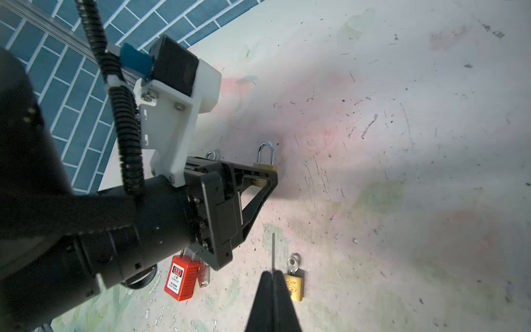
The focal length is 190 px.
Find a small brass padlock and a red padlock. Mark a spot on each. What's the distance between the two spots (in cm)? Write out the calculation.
Small brass padlock: at (294, 281), depth ≈ 18.8 cm
Red padlock: at (179, 286), depth ≈ 25.1 cm
Difference across the image ≈ 15.1 cm
Depth difference = 25.1 - 18.8 = 6.3 cm
Straight-line distance = √(difference across the image² + depth difference²) = √(15.1² + 6.3²) = 16.4 cm
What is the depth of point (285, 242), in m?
0.212
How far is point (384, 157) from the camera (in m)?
0.185
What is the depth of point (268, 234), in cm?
22.6
